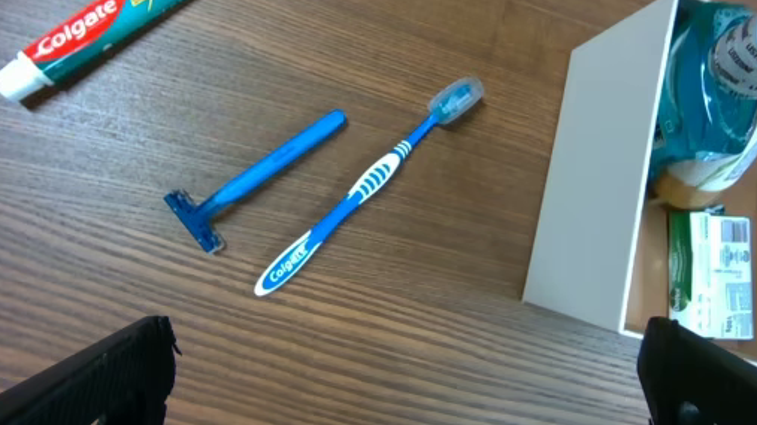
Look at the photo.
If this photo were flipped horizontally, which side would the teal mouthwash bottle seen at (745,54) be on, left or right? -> left
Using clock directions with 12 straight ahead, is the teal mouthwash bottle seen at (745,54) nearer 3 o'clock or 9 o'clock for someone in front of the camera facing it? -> 9 o'clock
